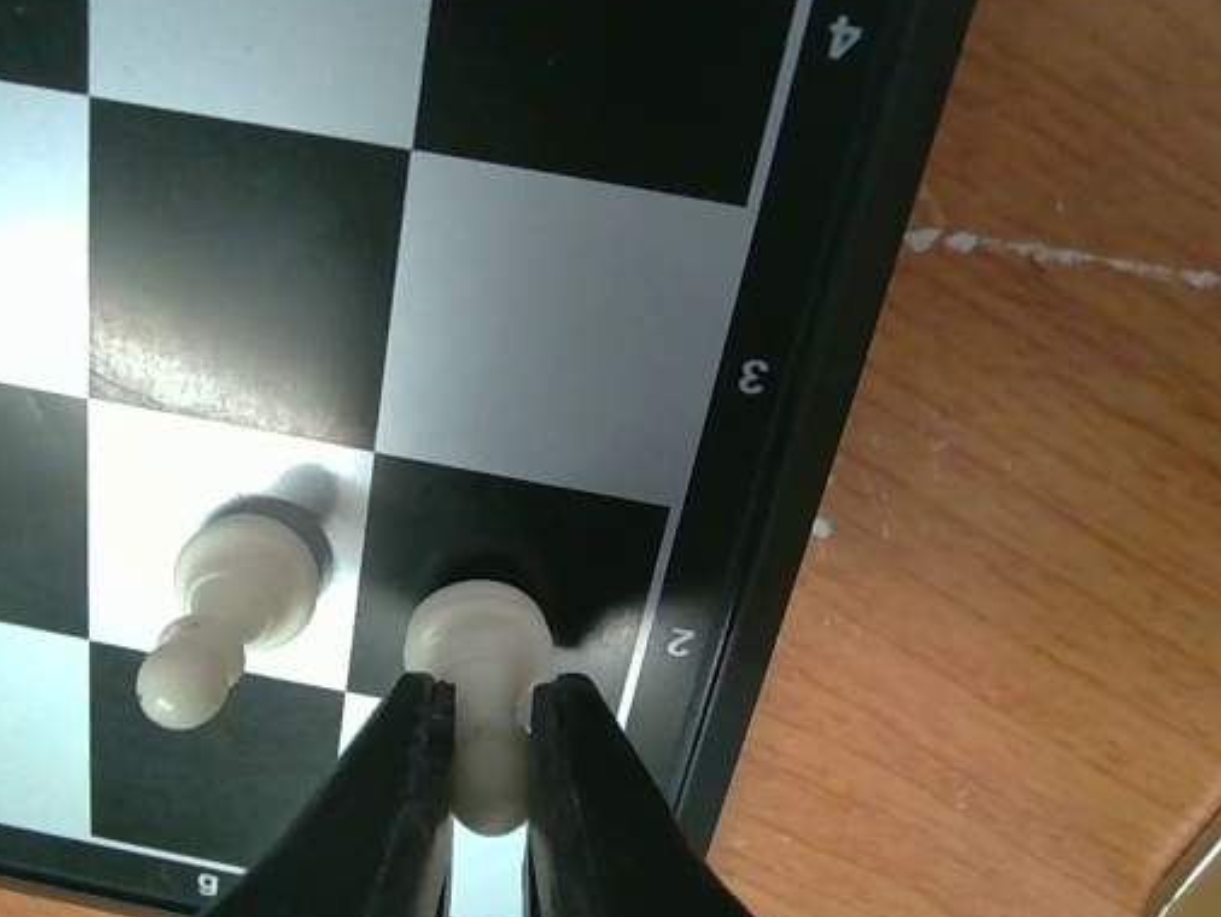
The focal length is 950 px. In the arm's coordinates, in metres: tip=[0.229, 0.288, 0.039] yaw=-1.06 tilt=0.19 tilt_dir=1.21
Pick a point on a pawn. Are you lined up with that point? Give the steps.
Pawn: pixel (481, 631)
Spot straight below the gripper: (503, 710)
Offset right in the picture ~ -0.002 m
Offset up in the picture ~ 0.007 m
Picture right, in the arm's axes = (cos(yaw), sin(yaw)) = (cos(-1.06), sin(-1.06)) = (0.489, -0.872)
Picture up, in the arm's axes = (-sin(yaw), cos(yaw)) = (0.872, 0.489)
Move = offset right * picture right + offset up * picture up = -0.002 * (0.489, -0.872) + 0.007 * (0.872, 0.489) = (0.005, 0.005) m
Target = tip + move = (0.229, 0.288) + (0.005, 0.005) = (0.234, 0.293) m
Length of the move = sqrt(0.005**2 + 0.005**2) = 0.007 m
Lined up (within 0.02 m)? 0.007 < 0.02, so yes
